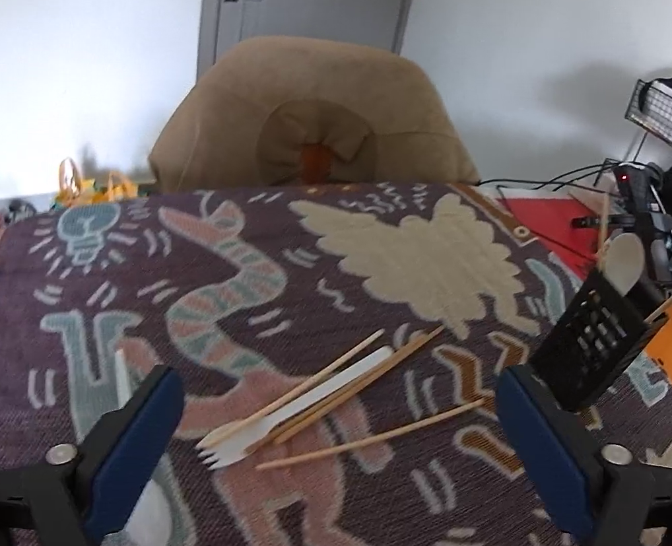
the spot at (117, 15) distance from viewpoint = 111.0 cm
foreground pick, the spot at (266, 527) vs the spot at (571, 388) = The spot at (266, 527)
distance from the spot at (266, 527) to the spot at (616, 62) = 110.5 cm
